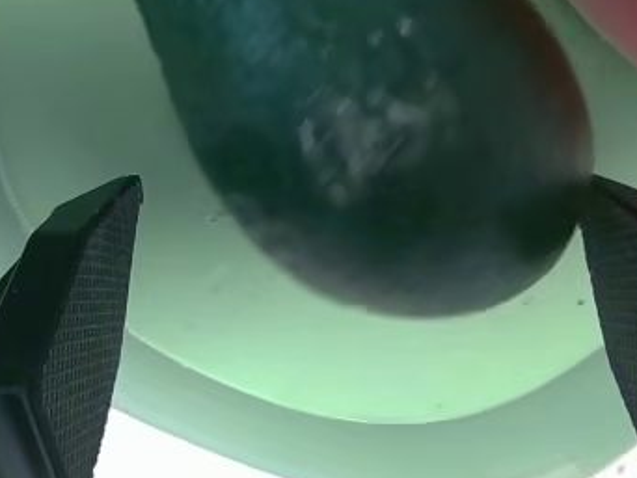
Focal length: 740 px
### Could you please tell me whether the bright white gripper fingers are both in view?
Both are visible, but they're black.

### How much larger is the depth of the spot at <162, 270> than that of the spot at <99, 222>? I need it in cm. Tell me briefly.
By about 5.6 cm.

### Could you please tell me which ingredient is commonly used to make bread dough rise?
Yeast

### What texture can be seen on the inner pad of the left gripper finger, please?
A fine grid texture

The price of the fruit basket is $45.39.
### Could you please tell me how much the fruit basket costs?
The fruit basket costs $45.39.

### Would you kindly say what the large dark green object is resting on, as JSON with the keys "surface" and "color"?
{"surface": "plate or shallow dish", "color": "light green"}

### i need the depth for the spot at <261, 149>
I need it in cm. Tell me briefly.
Its depth is about 11.2 cm.

